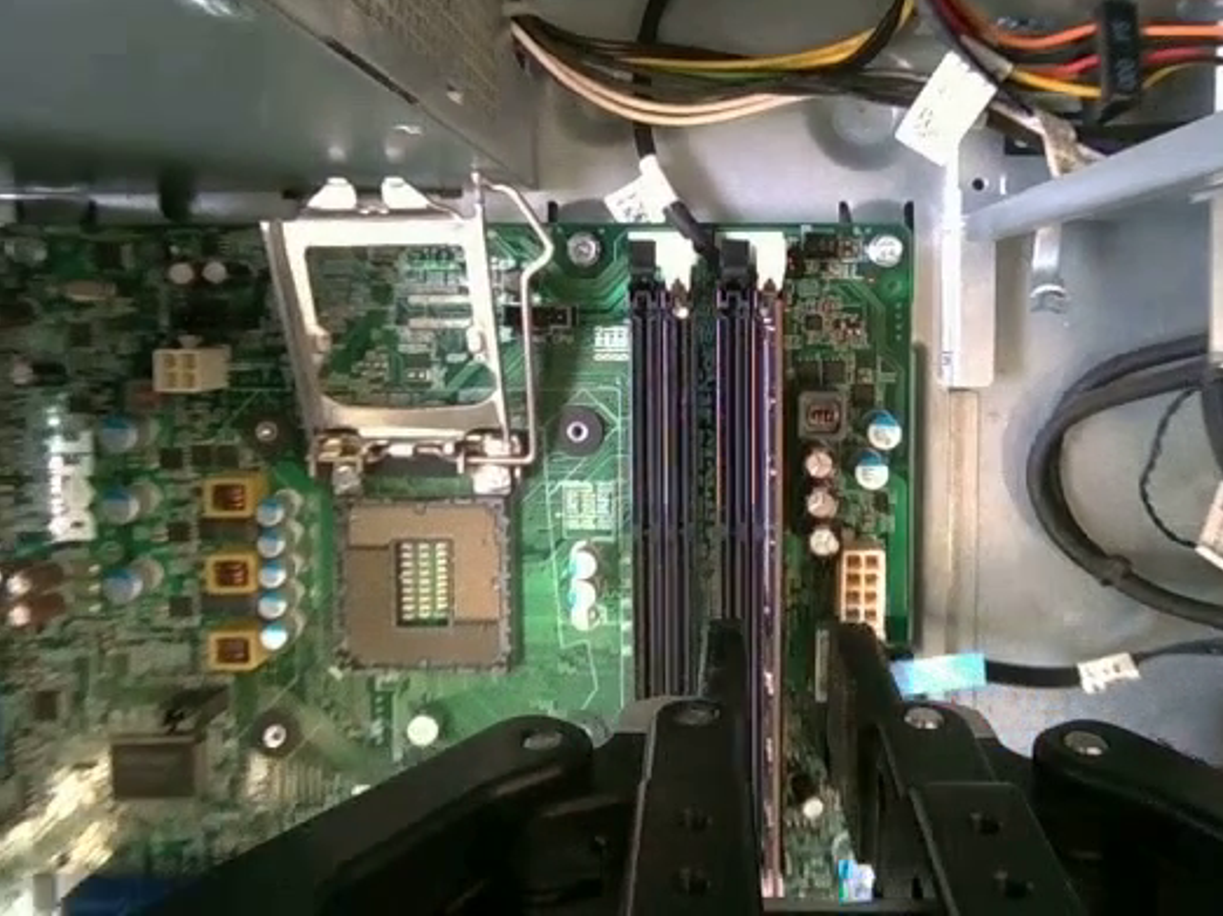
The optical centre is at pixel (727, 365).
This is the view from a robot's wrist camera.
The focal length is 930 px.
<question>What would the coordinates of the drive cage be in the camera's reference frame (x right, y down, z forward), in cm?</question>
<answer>(6.0, -2.8, 11.7)</answer>
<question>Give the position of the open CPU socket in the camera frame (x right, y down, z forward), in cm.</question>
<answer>(-7.4, 5.5, 22.4)</answer>
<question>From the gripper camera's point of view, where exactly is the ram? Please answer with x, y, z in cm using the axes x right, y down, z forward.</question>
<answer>(1.0, 3.0, 21.0)</answer>
